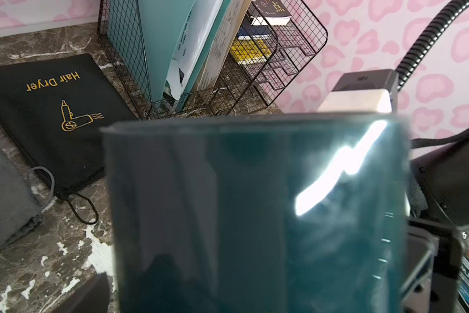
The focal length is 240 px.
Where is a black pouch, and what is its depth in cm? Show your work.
Position in the image: (53, 100)
Edges: (21, 152), (111, 84)
Apparent size = √((111 − 21)² + (152 − 84)²) = 113 px
Actual size ≈ 19.8 cm
Depth = focal length × actual size / apparent size = 240 × 19.8 / 113 = 42.1 cm
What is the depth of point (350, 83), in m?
0.140
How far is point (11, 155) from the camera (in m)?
0.378
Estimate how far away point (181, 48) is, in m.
0.427
